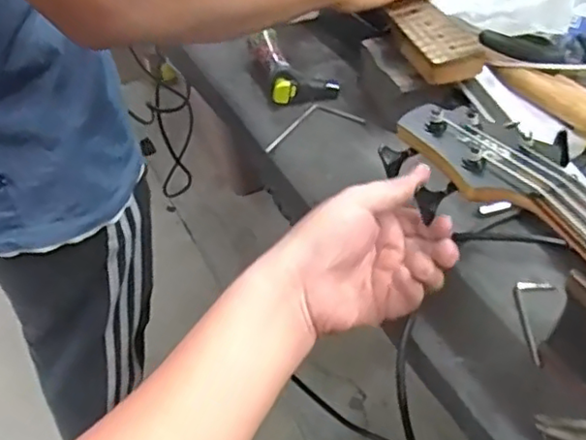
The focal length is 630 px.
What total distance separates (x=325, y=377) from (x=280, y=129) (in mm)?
716

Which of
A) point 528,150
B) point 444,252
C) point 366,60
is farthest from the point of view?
point 366,60

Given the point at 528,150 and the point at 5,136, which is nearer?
the point at 528,150

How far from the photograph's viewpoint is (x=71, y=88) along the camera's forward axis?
0.556m

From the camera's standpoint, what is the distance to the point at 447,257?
1.374 ft

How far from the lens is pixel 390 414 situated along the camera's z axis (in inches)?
48.37

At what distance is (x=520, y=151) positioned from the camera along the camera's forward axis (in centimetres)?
46.6

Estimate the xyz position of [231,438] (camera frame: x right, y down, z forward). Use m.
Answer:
(-0.038, 0.133, 0.383)

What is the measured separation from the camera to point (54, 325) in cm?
78.7

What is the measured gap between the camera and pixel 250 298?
408mm

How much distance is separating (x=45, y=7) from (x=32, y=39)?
0.127m

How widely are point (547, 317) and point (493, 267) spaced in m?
0.059

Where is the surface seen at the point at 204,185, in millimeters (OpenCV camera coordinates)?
(-236, -92, 1685)

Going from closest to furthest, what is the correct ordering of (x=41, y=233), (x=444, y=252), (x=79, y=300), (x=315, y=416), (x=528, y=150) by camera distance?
(x=444, y=252)
(x=528, y=150)
(x=41, y=233)
(x=79, y=300)
(x=315, y=416)

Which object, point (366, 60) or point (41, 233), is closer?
point (41, 233)

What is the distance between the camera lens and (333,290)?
421 mm

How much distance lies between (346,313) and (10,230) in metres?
0.360

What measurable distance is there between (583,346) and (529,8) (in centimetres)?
33.5

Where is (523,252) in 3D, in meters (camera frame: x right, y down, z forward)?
(0.192, 0.027, 0.522)

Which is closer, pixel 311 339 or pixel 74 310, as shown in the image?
pixel 311 339

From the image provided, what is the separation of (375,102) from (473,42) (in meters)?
0.115

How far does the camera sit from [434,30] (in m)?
0.623

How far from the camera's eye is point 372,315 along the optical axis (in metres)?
0.442
